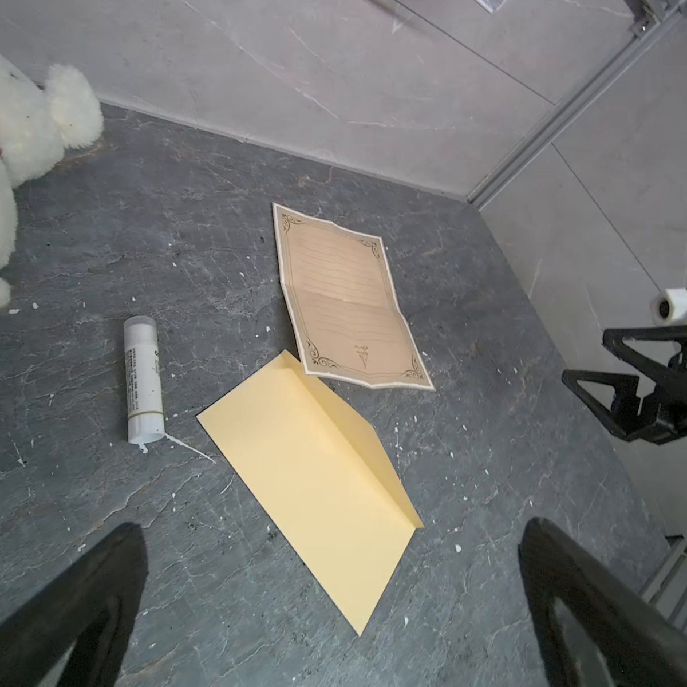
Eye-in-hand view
The left/right displacement of the white glue stick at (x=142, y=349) relative to the tool tip is fifteen centimetres to the left.
To bring the tool in line with the envelope at (x=302, y=449), nudge it left.
For the fingertips to be even with the white glue stick, the arm must advance twenty-one centimetres.
